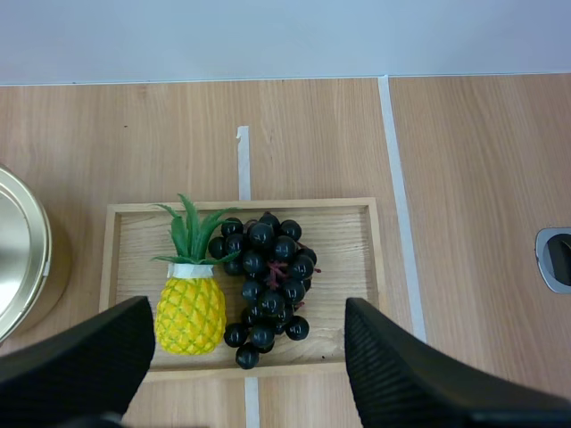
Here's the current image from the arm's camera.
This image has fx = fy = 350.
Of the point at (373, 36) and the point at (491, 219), the point at (373, 36) is higher.
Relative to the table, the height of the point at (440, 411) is 28.7 centimetres.
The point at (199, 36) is 6.6 centimetres above the table.
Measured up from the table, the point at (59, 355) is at 27.3 centimetres.
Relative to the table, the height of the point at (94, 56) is 4.2 centimetres.
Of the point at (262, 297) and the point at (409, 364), the point at (262, 297) is lower.
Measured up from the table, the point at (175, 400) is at 0.0 centimetres.
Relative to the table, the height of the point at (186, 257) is 6.1 centimetres.
